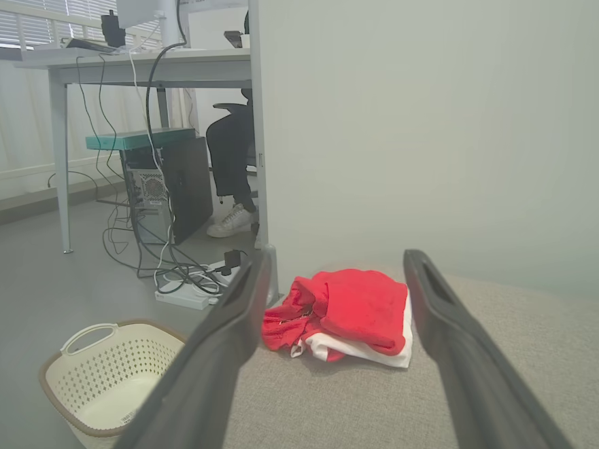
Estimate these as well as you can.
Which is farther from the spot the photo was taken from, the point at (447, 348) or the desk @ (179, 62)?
The desk @ (179, 62), I'd say.

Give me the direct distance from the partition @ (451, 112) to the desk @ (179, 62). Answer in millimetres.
That's roughly 724 millimetres.

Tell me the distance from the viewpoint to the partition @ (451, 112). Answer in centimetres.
69.3 centimetres, roughly.

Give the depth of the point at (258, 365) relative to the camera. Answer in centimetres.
The point at (258, 365) sits about 36.0 centimetres away.

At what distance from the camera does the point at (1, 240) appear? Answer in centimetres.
Estimated at 169.6 centimetres.

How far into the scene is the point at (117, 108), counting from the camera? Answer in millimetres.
The depth is 1915 millimetres.

